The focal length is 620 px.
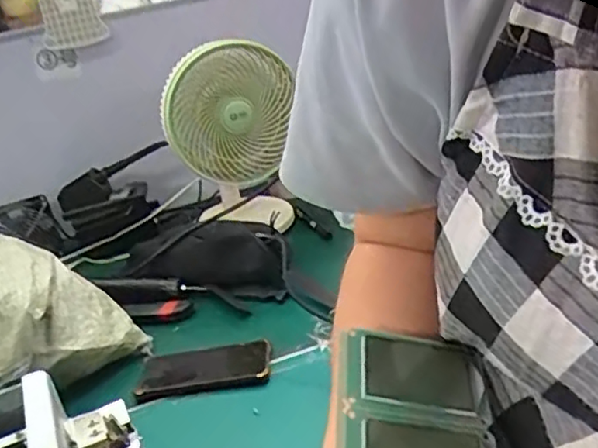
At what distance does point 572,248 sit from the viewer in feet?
0.758

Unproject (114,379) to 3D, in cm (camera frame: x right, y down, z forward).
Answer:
(-23.3, 19.6, 77.4)

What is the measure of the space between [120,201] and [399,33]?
0.953 metres

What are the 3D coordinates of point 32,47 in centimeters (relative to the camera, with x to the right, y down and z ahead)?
(-49.8, -33.0, 114.4)

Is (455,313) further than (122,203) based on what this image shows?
No

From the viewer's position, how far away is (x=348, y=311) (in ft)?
1.299

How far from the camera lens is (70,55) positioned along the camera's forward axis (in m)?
1.134

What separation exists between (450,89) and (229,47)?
2.503 feet

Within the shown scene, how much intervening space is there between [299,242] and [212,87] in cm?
30.9

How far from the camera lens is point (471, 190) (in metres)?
0.276

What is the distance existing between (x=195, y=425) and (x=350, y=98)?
0.496m

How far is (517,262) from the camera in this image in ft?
0.836

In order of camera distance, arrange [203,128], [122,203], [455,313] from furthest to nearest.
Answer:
[122,203]
[203,128]
[455,313]

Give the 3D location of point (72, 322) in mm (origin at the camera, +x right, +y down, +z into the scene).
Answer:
(-288, 126, 778)

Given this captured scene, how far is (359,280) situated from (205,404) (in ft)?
1.267

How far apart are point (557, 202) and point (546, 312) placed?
4.6 centimetres

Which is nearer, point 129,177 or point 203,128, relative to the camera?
point 203,128

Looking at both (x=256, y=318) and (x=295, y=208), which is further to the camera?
(x=295, y=208)

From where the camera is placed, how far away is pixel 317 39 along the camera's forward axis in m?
0.306

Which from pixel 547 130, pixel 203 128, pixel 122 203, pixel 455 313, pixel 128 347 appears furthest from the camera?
pixel 122 203

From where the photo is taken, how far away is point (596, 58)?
215mm

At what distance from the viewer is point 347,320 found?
0.393 meters

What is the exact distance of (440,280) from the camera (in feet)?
1.034
